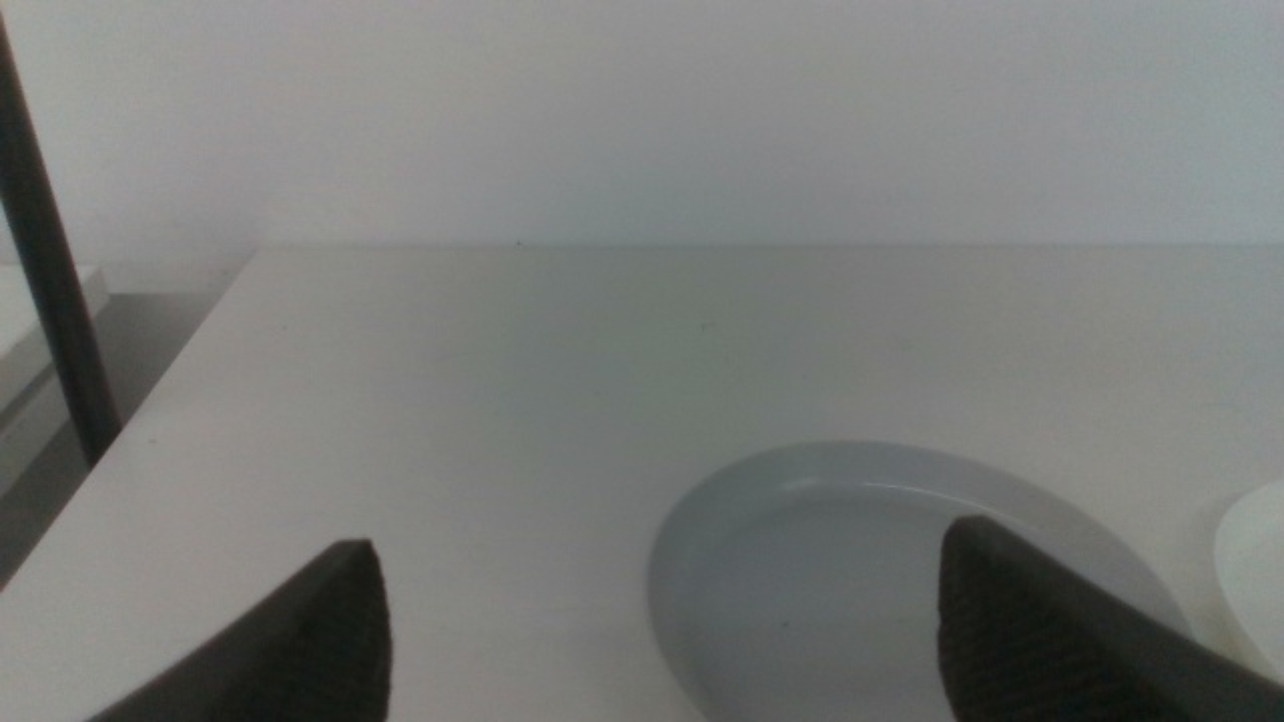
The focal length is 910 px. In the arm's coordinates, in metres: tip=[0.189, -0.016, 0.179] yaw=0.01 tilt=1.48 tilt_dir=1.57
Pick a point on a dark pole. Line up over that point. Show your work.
Dark pole: at (25, 179)
Spot straight below the gripper: below the image
Error right in the image ≈ -0.243 m
Error up in the image ≈ 0.264 m
Image right, in the arm's axes = (cos(yaw), sin(yaw)) = (cos(0.01), sin(0.01)) = (1.000, 0.010)
Image up, in the arm's axes = (-sin(yaw), cos(yaw)) = (-0.010, 1.000)
Move = error right · image right + error up · image up = -0.243 · (1.000, 0.010) + 0.264 · (-0.010, 1.000) = (-0.246, 0.262) m
Target = tip + move = (0.189, -0.016) + (-0.246, 0.262) = (-0.057, 0.246) m
Length of the move = √((-0.246)² + 0.262²) = 0.359 m
Lined up before moving (within 0.02 m)? 0.359 ≥ 0.02, so no
